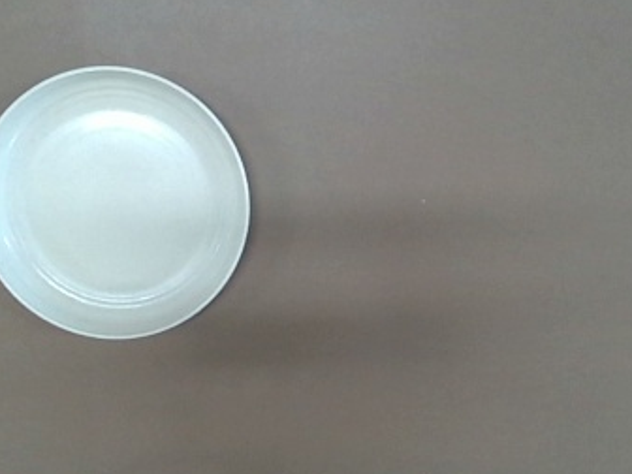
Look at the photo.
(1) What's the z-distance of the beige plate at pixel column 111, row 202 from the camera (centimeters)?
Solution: 52.8 centimetres
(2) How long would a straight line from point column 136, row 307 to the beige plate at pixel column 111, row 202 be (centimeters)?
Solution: 8.1 centimetres
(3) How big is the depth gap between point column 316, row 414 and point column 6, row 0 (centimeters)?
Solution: 7.6 centimetres
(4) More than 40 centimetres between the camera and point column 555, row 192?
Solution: yes
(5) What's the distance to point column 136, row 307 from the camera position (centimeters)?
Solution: 53.8 centimetres
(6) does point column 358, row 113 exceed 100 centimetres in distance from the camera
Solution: no
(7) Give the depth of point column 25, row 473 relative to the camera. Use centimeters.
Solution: 57.5 centimetres
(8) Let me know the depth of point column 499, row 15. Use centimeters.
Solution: 52.3 centimetres
